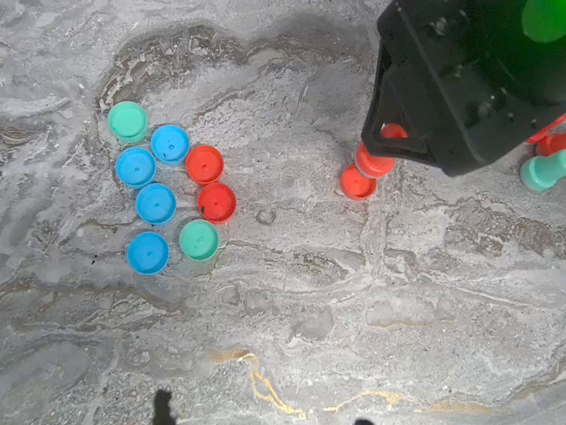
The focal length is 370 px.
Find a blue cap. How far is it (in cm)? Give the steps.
Pixel: (149, 247)
Endpoints: (129, 263), (167, 244)
Apparent size = √((167 - 129)² + (263 - 244)²) = 42 px
Real size ≈ 2.7 cm
Depth = focal length · real size / apparent size = 370 · 2.7 / 42 = 23.8 cm
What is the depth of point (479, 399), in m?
0.260
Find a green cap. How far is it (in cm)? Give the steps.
Pixel: (127, 120)
Endpoints: (127, 101), (127, 143)
Apparent size = 143 - 101 = 42 px
Real size ≈ 2.8 cm
Depth = focal length · real size / apparent size = 370 · 2.8 / 42 = 24.7 cm
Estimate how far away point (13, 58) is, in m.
0.256
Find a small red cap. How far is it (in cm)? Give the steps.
Pixel: (217, 202)
Endpoints: (207, 220), (225, 185)
Apparent size = √((225 - 207)² + (220 - 185)²) = 39 px
Real size ≈ 2.6 cm
Depth = focal length · real size / apparent size = 370 · 2.6 / 39 = 24.7 cm
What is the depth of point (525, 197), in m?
0.301
